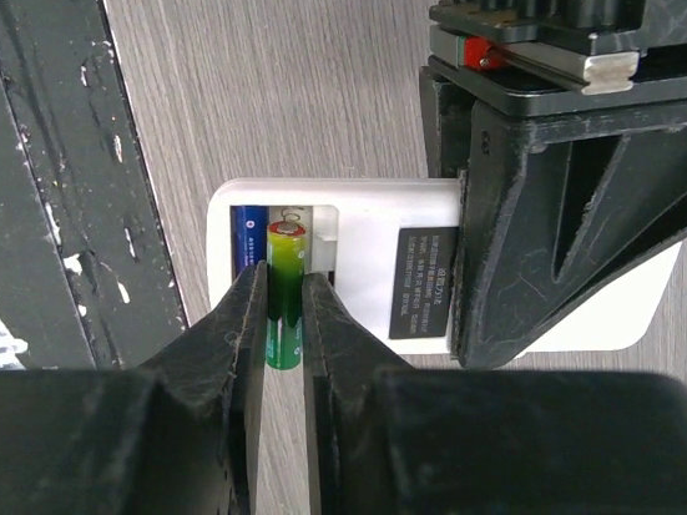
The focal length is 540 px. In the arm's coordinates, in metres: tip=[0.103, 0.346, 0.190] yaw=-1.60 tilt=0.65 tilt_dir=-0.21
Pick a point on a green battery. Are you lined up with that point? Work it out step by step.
Green battery: at (286, 235)
Where the gripper would land if lowered straight down: (249, 174)
Gap right in the image ≈ 0.000 m
Gap up in the image ≈ 0.015 m (as if seen from straight overhead; perspective puts the point's pixel below the landing spot)
Image right, in the arm's axes = (cos(yaw), sin(yaw)) = (cos(-1.60), sin(-1.60)) = (-0.029, -1.000)
Image up, in the arm's axes = (-sin(yaw), cos(yaw)) = (1.000, -0.029)
Move = gap right · image right + gap up · image up = 0.000 · (-0.029, -1.000) + 0.015 · (1.000, -0.029) = (0.015, 0.000) m
Target = tip + move = (0.103, 0.346) + (0.015, 0.000) = (0.118, 0.346) m
Distance to move = √(0.015² + 0.000²) = 0.015 m
Lined up (within 0.02 m)? 0.015 < 0.02, so yes
